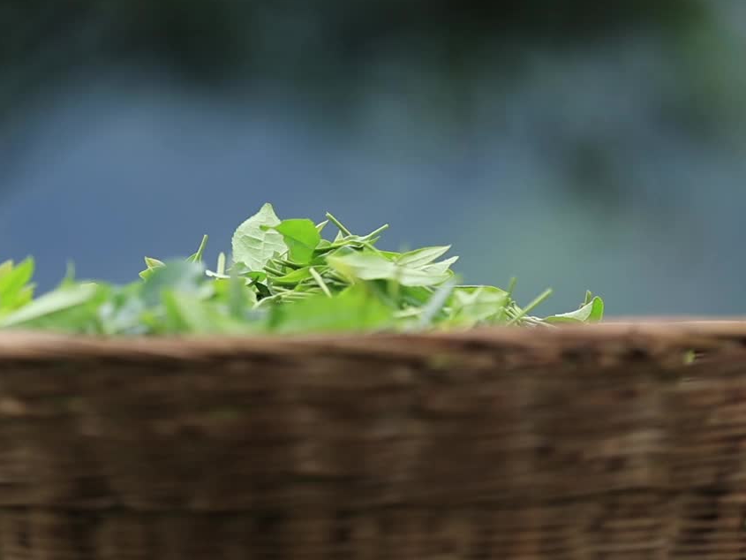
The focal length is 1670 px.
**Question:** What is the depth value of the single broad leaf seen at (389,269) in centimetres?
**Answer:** 69.4 cm

